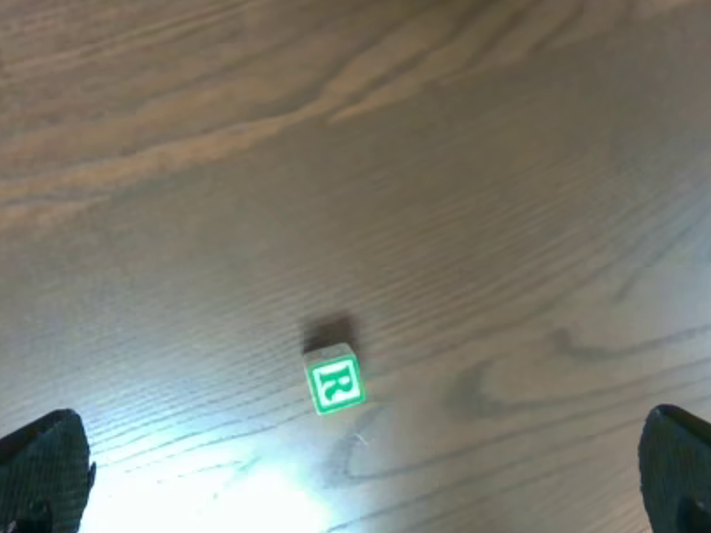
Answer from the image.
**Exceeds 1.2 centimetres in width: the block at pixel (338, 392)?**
Yes

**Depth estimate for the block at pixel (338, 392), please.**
Around 33.2 centimetres

